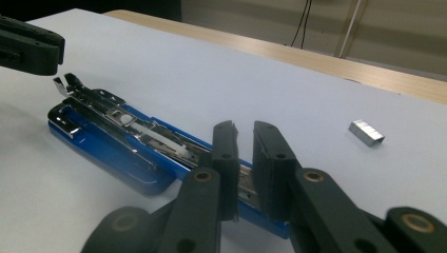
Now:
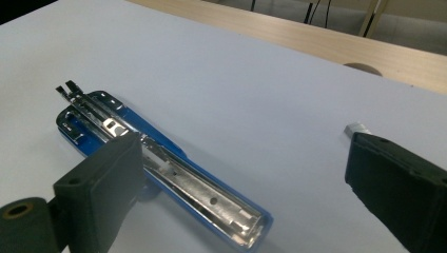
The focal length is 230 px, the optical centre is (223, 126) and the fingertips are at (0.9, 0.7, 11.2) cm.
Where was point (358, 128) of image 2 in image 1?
[361, 125]
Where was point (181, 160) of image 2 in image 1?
[199, 144]
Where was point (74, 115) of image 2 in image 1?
[71, 108]
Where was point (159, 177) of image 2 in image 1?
[177, 160]
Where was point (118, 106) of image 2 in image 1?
[118, 103]
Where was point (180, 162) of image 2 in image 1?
[198, 146]
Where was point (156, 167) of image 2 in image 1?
[171, 151]
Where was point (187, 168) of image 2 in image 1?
[206, 150]
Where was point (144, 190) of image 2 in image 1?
[154, 183]
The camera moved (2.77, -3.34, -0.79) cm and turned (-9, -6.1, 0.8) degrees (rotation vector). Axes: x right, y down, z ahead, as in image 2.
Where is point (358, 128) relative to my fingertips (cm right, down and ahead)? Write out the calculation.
Match in image 1: (361, 125)
Lens distortion: small
With the camera's turn undone = (361, 125) rotated by (9, 6.1, -0.8) degrees = (399, 85)
Disparity in y = 85 - 128 = -43 px
Pixels from centre = 85 - 126 = -41 px
Depth = (focal length * move down - pixels from centre * move ahead) / disparity = (230 * (-3.34) - (-41) * (-0.79)) / (-43) = (-768.2 - 32.39) / (-43) = -800.59 / (-43) = 18.6 cm
Right of the camera = (x - centre x) * depth / focal length = (358 - 223) * 18.6 / 230 = 10.9 cm
Down from the camera = (y - centre y) * depth / focal length = (128 - 126) * 18.6 / 230 = 0.2 cm
From the fingertips = (right, down, depth) - fingertips = (10.9, 0.2, 18.6) - (0.9, 0.7, 11.2) = (10.0, -0.5, 7.4) cm
Is that point where the fingertips would close? no
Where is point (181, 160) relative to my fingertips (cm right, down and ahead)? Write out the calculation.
Match in image 1: (199, 144)
Lens distortion: small
With the camera's turn undone = (199, 144) rotated by (9, 6.1, -0.8) degrees = (224, 108)
Disparity in y = 108 - 160 = -52 px
Pixels from centre = 108 - 126 = -18 px
Depth = (focal length * move down - pixels from centre * move ahead) / disparity = (230 * (-3.34) - (-18) * (-0.79)) / (-52) = (-768.2 - 14.22) / (-52) = -782.42 / (-52) = 15.0 cm
Right of the camera = (x - centre x) * depth / focal length = (181 - 223) * 15.0 / 230 = -2.7 cm
Down from the camera = (y - centre y) * depth / focal length = (160 - 126) * 15.0 / 230 = 2.2 cm
From the fingertips = (right, down, depth) - fingertips = (-2.7, 2.2, 15.0) - (0.9, 0.7, 11.2) = (-3.6, 1.5, 3.8) cm
Is that point where the fingertips would close? no
